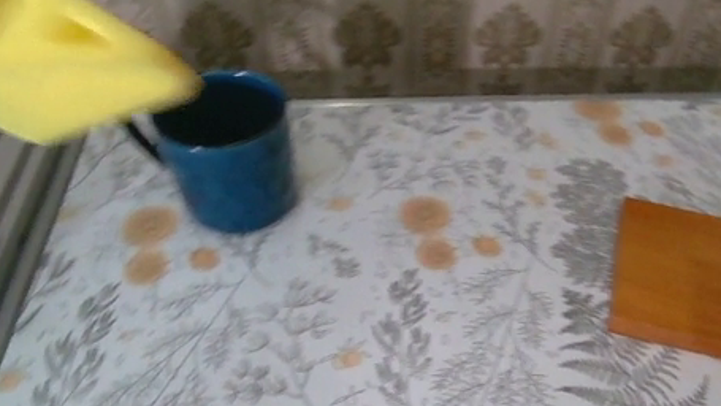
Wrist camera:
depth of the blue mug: 15 inches
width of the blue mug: 3 inches
